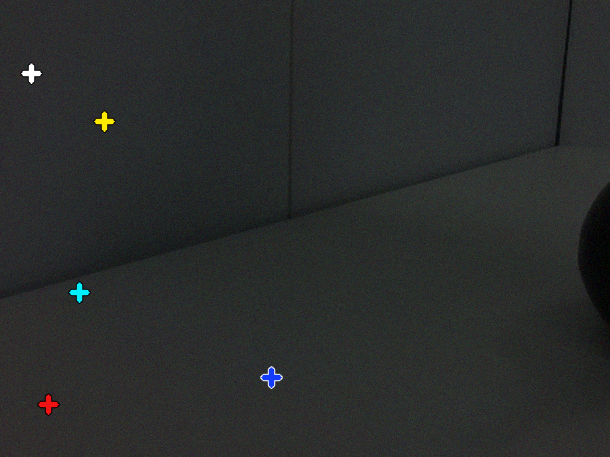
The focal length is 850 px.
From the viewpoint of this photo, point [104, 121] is 526 mm away.
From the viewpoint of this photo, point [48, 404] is 368 mm away.
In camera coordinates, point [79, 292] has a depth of 500 mm.
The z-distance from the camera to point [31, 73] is 485 mm.
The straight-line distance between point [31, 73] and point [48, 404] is 207 mm.
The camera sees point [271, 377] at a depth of 394 mm.
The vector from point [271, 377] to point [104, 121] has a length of 219 mm.
